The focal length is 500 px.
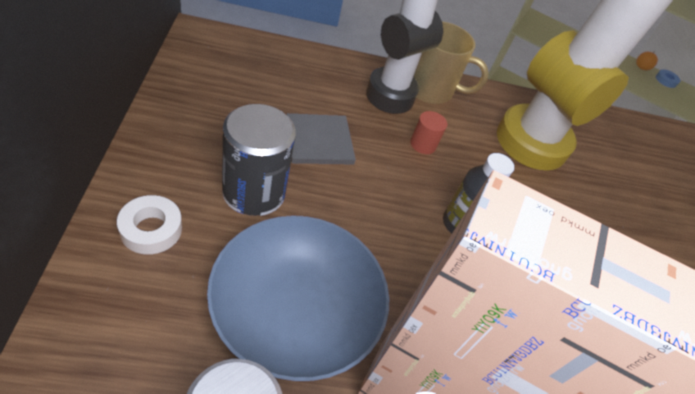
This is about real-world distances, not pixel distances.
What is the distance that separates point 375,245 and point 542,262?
0.329 metres

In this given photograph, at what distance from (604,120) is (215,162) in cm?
63.7

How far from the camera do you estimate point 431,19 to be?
64.7cm

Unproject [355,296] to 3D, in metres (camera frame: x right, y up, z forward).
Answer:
(0.008, -0.104, 0.527)

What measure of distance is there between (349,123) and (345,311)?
0.291 meters

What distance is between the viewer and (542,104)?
0.683 m

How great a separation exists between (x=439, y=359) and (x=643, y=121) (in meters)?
0.712

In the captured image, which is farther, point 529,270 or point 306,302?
point 306,302

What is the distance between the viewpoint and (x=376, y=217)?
61.3 centimetres

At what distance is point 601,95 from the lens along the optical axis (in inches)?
24.88

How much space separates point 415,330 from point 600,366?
11.4 cm

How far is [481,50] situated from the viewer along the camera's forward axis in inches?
98.44

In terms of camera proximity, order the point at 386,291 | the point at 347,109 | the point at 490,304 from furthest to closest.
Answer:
1. the point at 347,109
2. the point at 386,291
3. the point at 490,304

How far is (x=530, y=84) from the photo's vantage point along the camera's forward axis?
6.330 feet

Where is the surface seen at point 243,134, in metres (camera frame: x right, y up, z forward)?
(-0.104, 0.063, 0.503)

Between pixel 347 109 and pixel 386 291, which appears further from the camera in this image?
pixel 347 109

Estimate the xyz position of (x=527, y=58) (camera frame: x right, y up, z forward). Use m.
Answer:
(0.910, 0.698, 2.539)

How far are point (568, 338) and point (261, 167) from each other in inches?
12.99

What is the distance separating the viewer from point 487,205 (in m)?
0.283

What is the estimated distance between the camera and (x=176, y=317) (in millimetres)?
486

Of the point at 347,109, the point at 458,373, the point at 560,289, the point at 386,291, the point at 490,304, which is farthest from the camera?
the point at 347,109

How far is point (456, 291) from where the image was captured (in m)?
0.298
